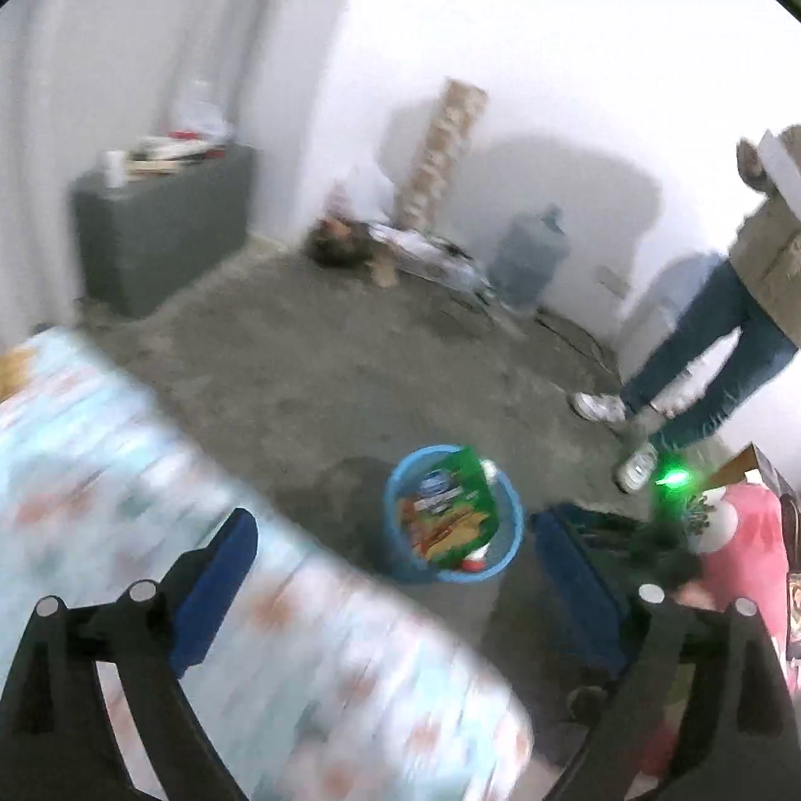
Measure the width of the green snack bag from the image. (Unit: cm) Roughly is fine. Roughly 15 cm
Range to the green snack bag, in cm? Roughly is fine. Roughly 56 cm
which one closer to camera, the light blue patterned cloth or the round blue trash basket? The light blue patterned cloth
